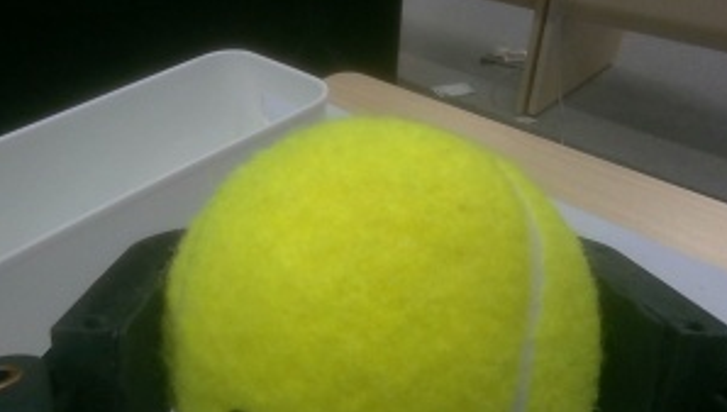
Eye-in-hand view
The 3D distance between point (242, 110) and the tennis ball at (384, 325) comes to 0.297 m.
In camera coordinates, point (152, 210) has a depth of 0.221 m.
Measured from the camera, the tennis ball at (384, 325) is 0.062 m away.
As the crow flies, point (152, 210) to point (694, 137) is 1.850 m.
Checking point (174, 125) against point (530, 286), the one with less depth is point (530, 286).
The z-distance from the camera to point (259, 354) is 0.063 m.
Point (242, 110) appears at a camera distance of 0.338 m.
